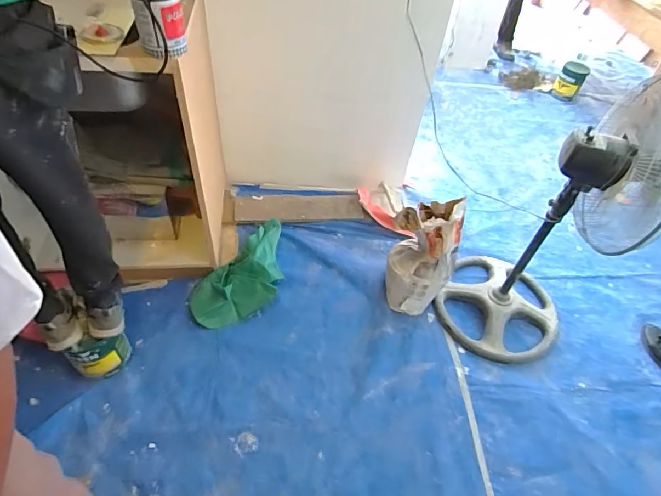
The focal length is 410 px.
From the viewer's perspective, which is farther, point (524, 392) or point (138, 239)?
point (138, 239)

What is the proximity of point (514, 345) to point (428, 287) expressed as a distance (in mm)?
388

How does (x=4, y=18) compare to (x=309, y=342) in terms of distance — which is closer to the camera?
(x=4, y=18)

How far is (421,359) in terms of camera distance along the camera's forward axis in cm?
147.0

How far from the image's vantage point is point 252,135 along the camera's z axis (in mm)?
1926

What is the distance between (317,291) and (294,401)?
43.5cm

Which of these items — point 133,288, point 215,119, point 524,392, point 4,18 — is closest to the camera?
point 4,18

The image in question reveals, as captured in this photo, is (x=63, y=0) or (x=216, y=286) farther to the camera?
(x=216, y=286)

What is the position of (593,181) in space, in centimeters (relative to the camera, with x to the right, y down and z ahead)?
(73.2, -18.4, 114.9)

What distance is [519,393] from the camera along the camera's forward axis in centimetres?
140.1

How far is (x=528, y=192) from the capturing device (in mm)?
2164

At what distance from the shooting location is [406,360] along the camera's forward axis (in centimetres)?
146.7

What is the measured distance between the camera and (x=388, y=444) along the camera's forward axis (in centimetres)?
127.6

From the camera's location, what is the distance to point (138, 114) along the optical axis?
59.47 inches

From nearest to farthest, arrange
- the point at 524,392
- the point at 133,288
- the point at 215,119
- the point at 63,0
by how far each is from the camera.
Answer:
the point at 63,0 < the point at 524,392 < the point at 133,288 < the point at 215,119

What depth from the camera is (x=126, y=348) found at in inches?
52.98

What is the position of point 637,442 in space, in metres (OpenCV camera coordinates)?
(0.980, 0.621, 1.321)

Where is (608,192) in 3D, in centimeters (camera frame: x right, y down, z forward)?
(78.2, -15.5, 116.1)

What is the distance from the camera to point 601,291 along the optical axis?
174.6cm

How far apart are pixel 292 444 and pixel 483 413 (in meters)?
0.621

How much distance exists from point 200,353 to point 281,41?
4.248ft

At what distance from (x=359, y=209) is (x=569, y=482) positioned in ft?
4.100

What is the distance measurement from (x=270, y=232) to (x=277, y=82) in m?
0.695
